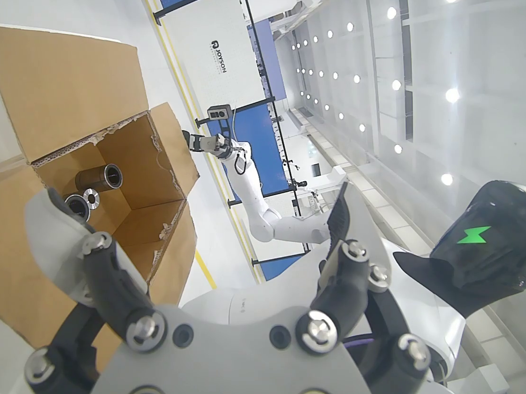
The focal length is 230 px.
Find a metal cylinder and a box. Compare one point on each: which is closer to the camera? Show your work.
Metal cylinder: at (104, 178), depth ~ 41.7 cm
Box: at (74, 98), depth ~ 25.8 cm
Comparison: 25.8 < 41.7
Closer to the camera: box
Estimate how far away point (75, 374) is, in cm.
6.6
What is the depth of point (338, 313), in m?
0.063
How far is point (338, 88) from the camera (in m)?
7.271
